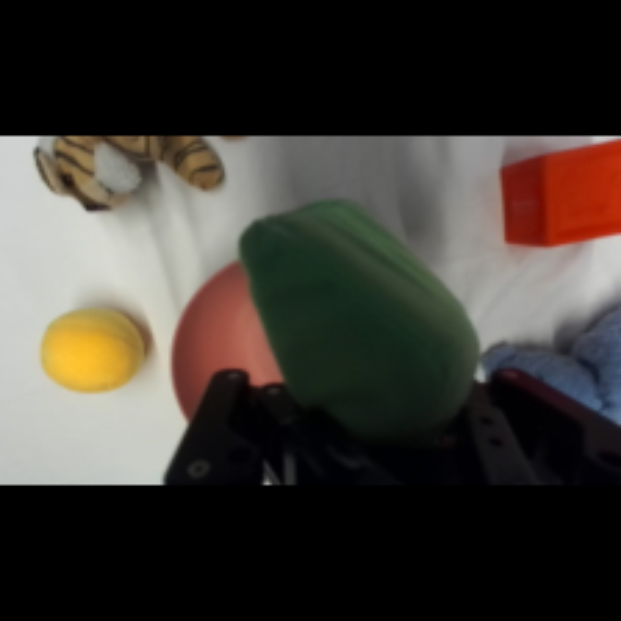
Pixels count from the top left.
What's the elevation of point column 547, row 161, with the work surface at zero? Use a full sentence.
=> Measured up from the work surface, point column 547, row 161 is at 1.9 inches.
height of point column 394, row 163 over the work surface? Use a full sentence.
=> Relative to the work surface, the height of point column 394, row 163 is 0.0 inches.
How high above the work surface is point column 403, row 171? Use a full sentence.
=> Point column 403, row 171 is 0.0 inches above the work surface.
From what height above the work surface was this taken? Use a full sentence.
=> The camera is 10.5 inches above the work surface.
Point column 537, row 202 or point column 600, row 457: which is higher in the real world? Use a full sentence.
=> The one that's higher is point column 600, row 457.
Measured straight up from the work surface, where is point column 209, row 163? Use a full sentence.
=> Point column 209, row 163 is 0.7 inches above the work surface.
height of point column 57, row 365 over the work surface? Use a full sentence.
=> Point column 57, row 365 is 2.4 inches above the work surface.
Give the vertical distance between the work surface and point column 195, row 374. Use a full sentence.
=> Point column 195, row 374 is 1.8 inches above the work surface.
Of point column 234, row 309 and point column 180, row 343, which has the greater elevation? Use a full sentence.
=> The one that's higher is point column 180, row 343.
